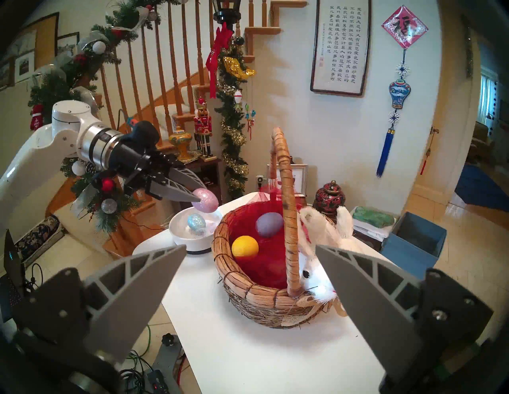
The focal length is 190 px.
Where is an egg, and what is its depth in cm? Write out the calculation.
Position in the image: (244, 246)
Edges: (231, 246), (258, 246)
Span in pixels = 258 − 231 = 27 px
True span ≈ 4.1 cm
Depth = focal length × true span ÷ span in pixels = 190 × 4.1 ÷ 27 = 28.9 cm
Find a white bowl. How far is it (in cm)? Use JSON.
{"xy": [197, 245], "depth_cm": 42.6}
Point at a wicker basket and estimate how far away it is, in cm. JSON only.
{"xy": [276, 308], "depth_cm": 22.8}
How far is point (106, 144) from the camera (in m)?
0.30
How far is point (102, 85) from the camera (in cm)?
97.6
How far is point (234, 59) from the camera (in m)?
1.04
